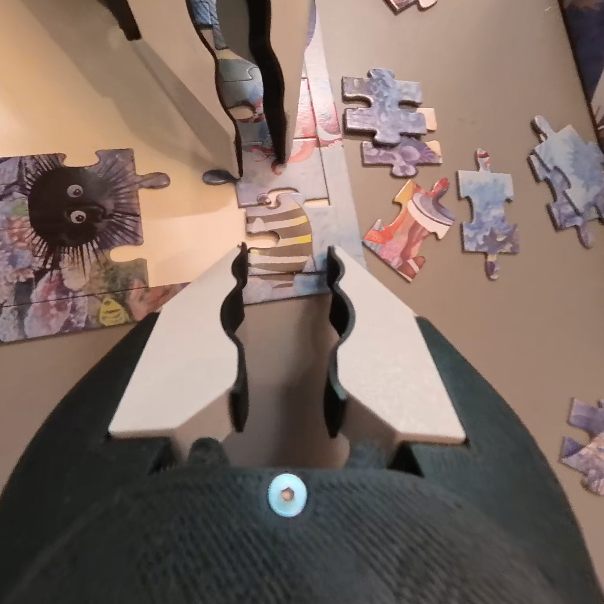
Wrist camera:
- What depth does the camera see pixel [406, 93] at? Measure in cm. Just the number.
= 17
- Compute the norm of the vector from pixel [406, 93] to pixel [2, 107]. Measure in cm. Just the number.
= 21
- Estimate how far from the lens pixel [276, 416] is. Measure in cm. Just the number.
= 15
